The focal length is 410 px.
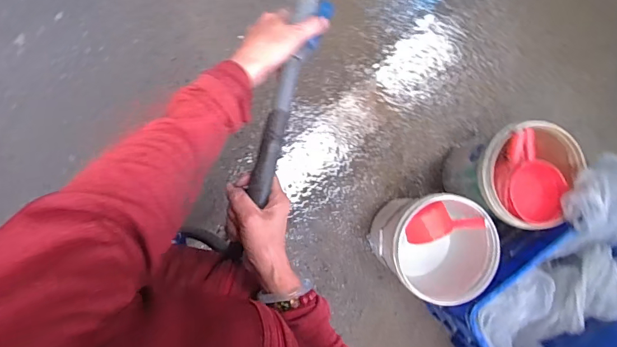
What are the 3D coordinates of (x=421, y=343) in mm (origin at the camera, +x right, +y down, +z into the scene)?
(436, 653, 1569)

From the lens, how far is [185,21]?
56.15 inches

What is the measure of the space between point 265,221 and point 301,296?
0.091 metres

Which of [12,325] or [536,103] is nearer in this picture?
[12,325]

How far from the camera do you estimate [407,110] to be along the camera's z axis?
60.71 inches

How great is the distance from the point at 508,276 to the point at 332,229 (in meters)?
0.599

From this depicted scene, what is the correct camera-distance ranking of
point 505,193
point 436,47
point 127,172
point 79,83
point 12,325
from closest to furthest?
point 12,325
point 127,172
point 505,193
point 79,83
point 436,47

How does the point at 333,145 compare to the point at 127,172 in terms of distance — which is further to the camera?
the point at 333,145

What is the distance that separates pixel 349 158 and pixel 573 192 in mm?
714

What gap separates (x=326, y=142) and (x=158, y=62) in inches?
25.69

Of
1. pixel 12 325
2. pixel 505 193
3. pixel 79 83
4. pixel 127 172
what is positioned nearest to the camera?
pixel 12 325

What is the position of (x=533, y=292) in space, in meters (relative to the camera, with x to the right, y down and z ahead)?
(0.710, 0.376, 1.290)

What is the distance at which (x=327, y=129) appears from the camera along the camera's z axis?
4.894 feet

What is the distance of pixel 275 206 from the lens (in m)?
0.442

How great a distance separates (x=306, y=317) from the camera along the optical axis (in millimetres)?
427

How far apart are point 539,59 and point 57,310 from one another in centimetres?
181.1

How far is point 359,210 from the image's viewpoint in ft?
5.054

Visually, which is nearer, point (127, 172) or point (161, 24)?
point (127, 172)

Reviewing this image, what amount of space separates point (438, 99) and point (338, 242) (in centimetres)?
66.1

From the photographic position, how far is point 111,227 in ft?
0.957

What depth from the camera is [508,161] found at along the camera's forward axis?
1.263 meters

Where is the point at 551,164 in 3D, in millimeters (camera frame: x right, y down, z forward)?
(755, -29, 1270)

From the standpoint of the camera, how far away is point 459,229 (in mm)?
1399
